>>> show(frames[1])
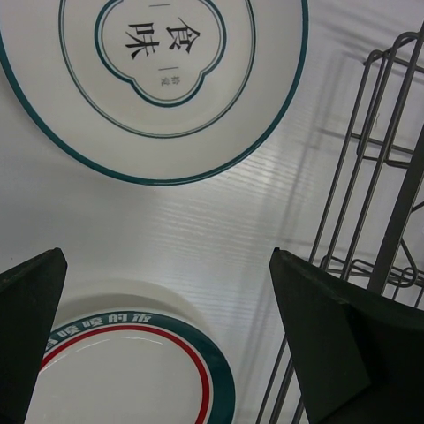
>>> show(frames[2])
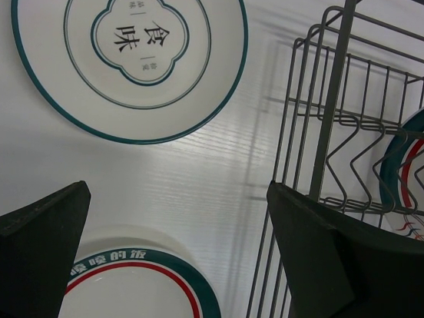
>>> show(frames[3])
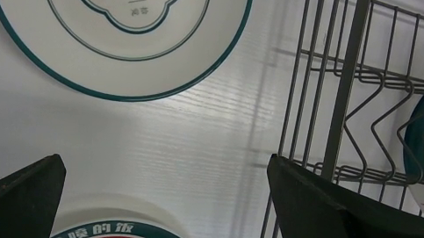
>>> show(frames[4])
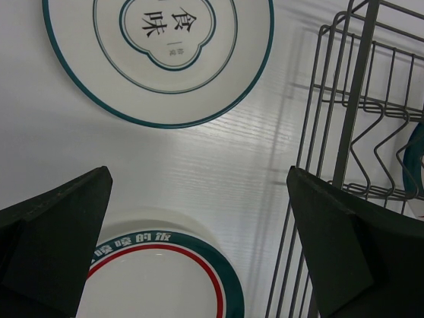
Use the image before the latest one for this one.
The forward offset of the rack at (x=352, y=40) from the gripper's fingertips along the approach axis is 3.8 in.
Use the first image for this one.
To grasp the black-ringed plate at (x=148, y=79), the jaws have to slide left.
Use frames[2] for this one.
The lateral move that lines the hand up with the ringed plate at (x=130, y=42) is 1.8 in left.
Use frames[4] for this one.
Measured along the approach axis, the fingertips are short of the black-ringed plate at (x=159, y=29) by 6.6 in.
